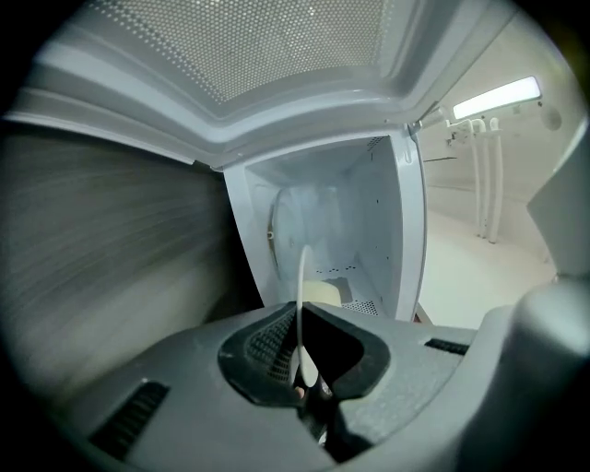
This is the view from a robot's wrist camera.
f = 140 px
- distance from camera to the spot at pixel (262, 158): 15.1 cm.
- distance from camera to the spot at pixel (309, 133): 12.1 cm.
- distance from camera to the spot at pixel (348, 260): 42.8 cm.
- distance from camera to the spot at pixel (416, 302): 16.1 cm.
